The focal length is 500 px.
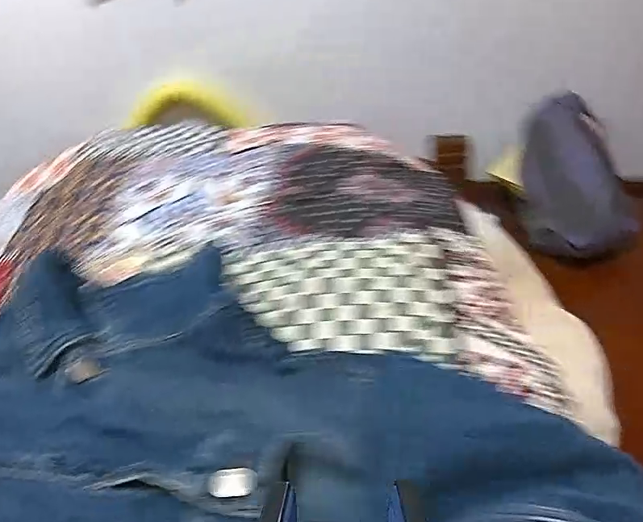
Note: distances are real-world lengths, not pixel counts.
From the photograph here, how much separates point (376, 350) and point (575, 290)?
1026 mm

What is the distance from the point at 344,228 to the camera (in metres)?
0.492

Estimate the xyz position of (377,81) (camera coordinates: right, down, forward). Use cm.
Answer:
(15.6, -53.6, 138.7)

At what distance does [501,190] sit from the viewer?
1.518m

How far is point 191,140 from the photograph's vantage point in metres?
0.761

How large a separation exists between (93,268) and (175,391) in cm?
23.2

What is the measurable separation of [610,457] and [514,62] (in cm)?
136.4

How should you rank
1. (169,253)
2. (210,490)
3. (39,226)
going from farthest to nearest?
1. (39,226)
2. (169,253)
3. (210,490)

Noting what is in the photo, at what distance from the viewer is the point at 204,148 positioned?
29.24 inches

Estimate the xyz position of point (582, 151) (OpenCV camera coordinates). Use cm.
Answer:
(71.5, -34.0, 123.4)

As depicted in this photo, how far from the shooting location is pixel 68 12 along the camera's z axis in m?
1.228

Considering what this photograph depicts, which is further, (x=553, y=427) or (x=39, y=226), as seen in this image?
(x=39, y=226)

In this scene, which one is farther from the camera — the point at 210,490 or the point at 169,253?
the point at 169,253

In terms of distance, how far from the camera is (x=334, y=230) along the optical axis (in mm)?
489

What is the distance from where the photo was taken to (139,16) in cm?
126.1

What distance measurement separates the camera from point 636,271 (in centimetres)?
119.7

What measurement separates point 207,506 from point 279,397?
8.7 centimetres

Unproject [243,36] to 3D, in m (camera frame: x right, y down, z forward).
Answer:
(-0.224, -0.656, 1.315)

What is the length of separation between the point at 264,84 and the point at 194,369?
123.5cm

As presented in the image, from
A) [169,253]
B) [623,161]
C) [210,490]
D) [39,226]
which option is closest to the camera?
[210,490]

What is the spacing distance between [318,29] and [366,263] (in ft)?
3.590

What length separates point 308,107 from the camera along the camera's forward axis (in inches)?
56.86

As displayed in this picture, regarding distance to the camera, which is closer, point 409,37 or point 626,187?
point 409,37
